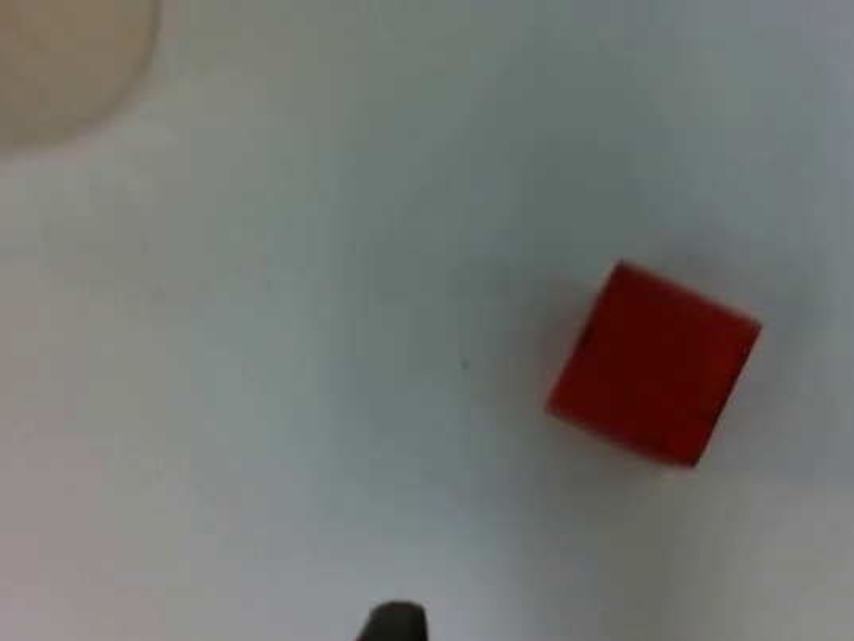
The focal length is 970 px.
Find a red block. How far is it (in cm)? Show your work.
Location: (654, 363)
Opposite edges: (616, 443), (690, 289)
Size in pixels = √((690 − 616)² + (443 − 289)²) = 171 px
True size ≈ 5.1 cm
Depth = focal length × true size / size in pixels = 970 × 5.1 / 171 = 28.9 cm
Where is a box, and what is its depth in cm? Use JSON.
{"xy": [42, 64], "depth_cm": 31.6}
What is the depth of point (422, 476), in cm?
34.5
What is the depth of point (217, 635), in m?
0.344
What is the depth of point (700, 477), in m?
0.342
